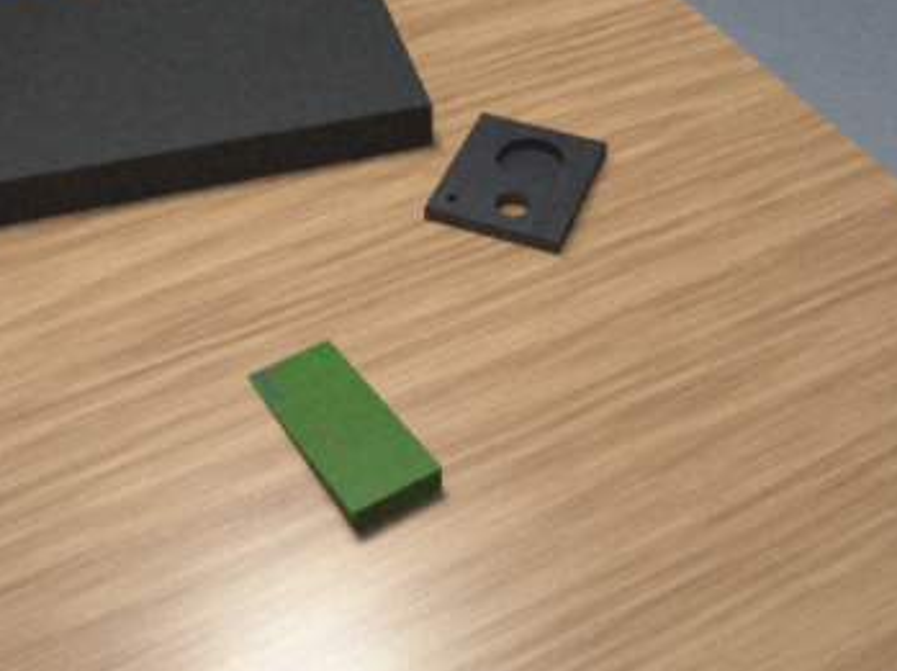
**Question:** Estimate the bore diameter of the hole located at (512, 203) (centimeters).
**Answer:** 1.7 centimetres

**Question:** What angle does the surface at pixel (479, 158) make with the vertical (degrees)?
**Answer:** 90°

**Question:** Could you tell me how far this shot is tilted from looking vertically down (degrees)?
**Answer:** 42°

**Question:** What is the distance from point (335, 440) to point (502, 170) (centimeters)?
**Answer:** 19.5 centimetres

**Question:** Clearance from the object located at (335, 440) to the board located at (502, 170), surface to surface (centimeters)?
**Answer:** 9.0 centimetres

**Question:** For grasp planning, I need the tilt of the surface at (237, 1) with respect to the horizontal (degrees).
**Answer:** 0°

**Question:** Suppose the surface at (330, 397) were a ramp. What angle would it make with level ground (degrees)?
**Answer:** 8°

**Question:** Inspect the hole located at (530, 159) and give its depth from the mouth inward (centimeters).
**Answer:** 0.8 centimetres

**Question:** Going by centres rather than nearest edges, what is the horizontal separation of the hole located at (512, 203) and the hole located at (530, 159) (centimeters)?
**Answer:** 3.5 centimetres

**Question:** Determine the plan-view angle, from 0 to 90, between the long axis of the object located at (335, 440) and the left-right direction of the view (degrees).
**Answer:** 58°

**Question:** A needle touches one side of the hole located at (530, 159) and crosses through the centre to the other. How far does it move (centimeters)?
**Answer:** 3.5 centimetres

